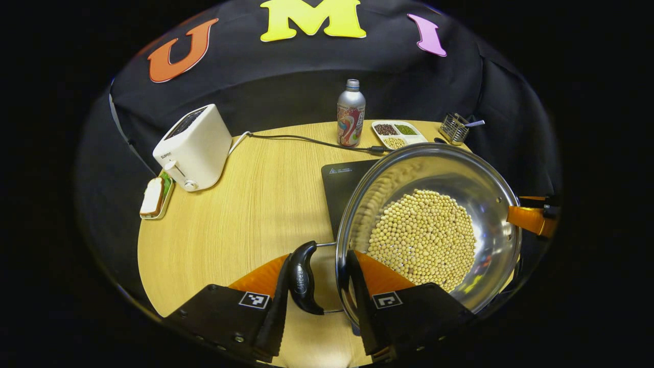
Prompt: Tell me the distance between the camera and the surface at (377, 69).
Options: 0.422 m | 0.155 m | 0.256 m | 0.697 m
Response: 0.422 m

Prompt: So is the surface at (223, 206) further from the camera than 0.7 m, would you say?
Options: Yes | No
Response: No

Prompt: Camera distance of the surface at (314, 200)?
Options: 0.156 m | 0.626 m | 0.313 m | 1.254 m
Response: 0.313 m

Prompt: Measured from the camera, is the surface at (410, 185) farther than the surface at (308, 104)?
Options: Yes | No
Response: No

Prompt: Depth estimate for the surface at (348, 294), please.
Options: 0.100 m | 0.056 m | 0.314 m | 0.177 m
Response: 0.100 m

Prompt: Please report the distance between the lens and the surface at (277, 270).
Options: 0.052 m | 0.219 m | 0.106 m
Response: 0.106 m

